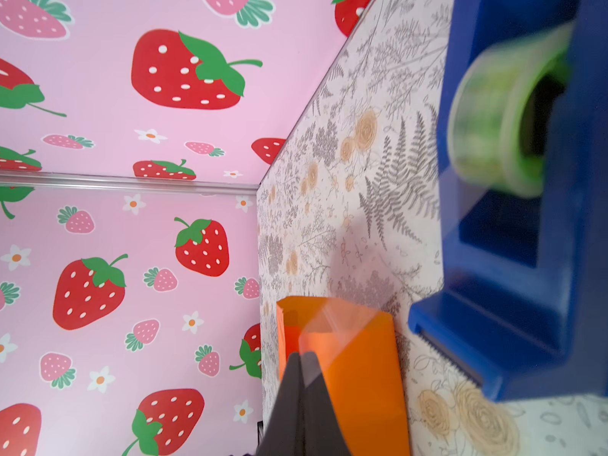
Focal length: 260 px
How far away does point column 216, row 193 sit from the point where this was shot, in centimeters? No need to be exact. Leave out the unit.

88

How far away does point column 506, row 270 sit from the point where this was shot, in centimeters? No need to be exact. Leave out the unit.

10

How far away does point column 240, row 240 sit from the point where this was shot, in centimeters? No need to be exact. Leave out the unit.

90

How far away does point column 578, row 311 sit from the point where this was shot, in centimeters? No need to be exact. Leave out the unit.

8

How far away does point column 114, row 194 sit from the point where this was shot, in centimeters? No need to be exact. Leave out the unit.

79

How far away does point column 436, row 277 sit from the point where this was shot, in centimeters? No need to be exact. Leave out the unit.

19

